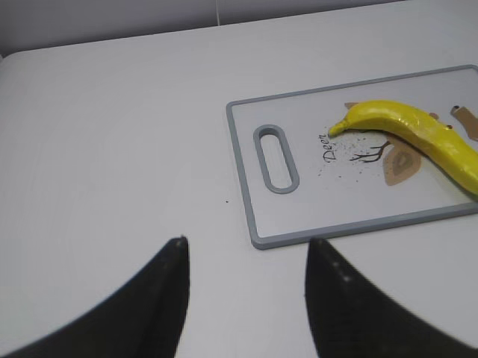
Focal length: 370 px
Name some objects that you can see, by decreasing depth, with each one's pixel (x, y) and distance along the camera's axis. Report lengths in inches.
yellow banana: [439, 142]; 16.0 in
white cutting board: [336, 195]; 15.9 in

